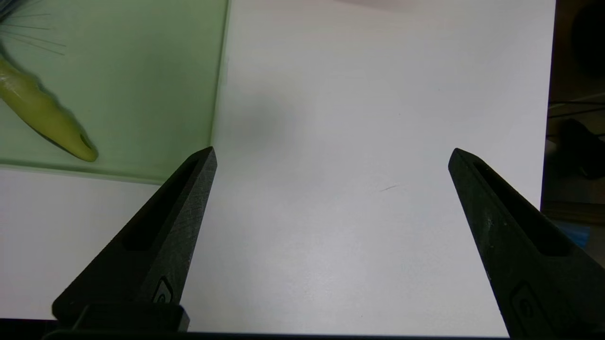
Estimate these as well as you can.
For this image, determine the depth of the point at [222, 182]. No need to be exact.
It's 13 in away.
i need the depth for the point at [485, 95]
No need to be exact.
It's roughly 15 in from the lens.
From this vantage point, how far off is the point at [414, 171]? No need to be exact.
I'd say 14 in.
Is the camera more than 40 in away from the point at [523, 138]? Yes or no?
no
